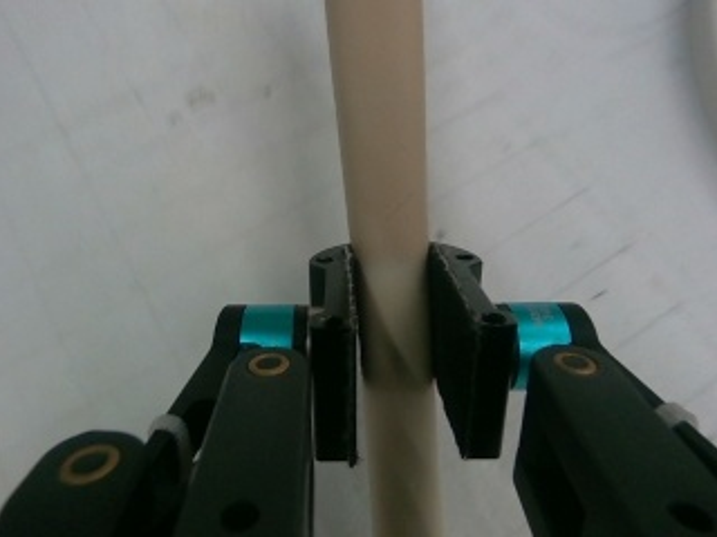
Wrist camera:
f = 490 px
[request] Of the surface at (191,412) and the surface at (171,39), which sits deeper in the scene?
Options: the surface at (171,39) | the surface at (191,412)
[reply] the surface at (171,39)
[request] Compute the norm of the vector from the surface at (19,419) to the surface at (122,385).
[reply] 2.4 cm.
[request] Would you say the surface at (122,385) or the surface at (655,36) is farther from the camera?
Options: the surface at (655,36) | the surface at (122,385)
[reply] the surface at (655,36)
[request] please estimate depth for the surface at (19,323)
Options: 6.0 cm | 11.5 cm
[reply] 11.5 cm
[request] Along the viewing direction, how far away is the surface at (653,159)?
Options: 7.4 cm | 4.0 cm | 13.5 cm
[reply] 13.5 cm
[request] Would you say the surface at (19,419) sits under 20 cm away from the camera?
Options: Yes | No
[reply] Yes
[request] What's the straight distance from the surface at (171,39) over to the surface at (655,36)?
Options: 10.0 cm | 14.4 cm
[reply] 14.4 cm
